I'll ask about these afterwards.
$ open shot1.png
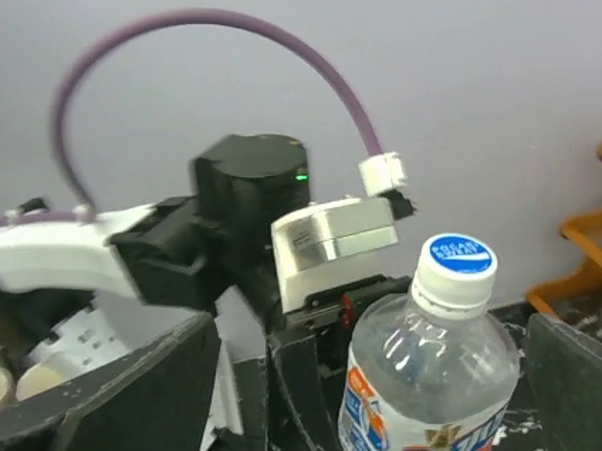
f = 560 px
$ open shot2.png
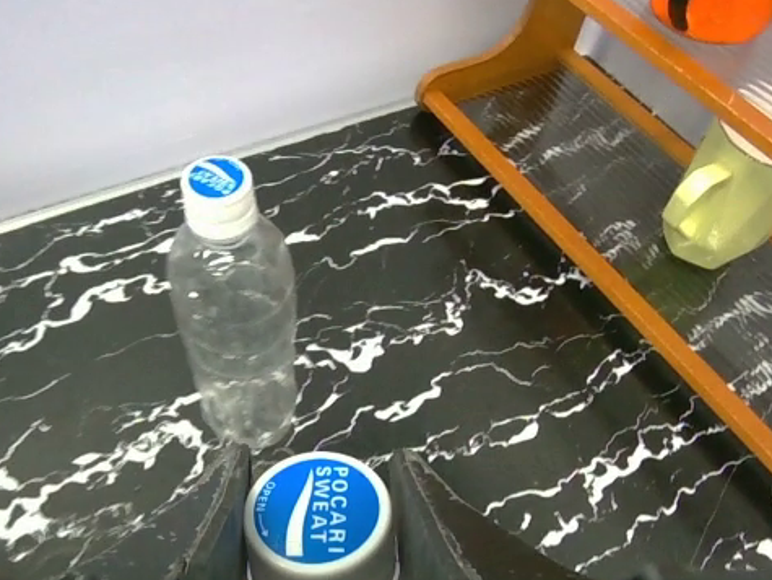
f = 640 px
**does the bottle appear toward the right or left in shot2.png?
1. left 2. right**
1

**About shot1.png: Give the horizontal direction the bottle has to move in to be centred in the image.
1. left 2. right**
1

